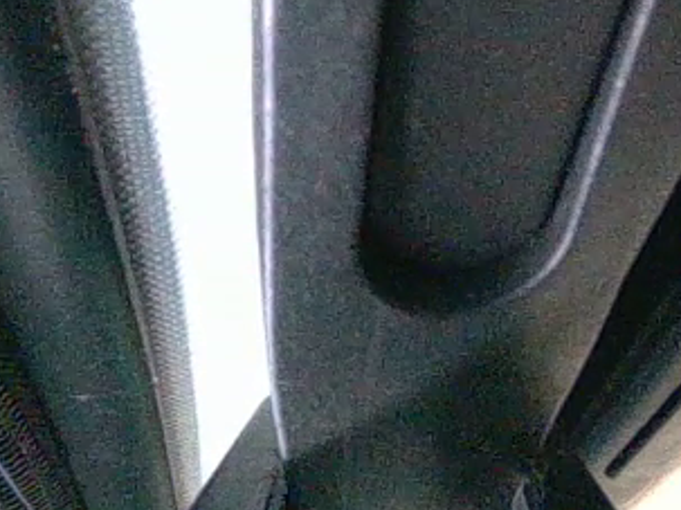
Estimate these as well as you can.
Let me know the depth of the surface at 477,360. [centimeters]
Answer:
About 7.0 cm
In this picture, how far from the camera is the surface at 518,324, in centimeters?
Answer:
About 6.8 cm
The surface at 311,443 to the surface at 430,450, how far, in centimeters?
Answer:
About 1.1 cm
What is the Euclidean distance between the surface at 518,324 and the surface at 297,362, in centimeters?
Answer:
About 1.7 cm
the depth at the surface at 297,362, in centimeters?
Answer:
About 6.9 cm
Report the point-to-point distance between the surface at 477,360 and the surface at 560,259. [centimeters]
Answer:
About 1.1 cm
